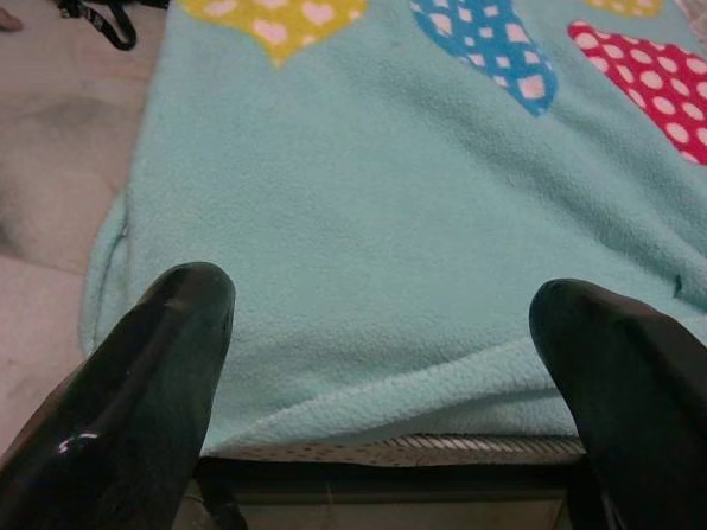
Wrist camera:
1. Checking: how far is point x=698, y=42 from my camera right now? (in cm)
45.7 centimeters
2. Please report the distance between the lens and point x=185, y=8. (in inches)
11.8 inches
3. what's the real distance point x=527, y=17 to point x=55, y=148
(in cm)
71.0 centimeters
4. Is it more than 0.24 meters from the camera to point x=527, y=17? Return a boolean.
true
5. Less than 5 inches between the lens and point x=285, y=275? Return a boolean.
false
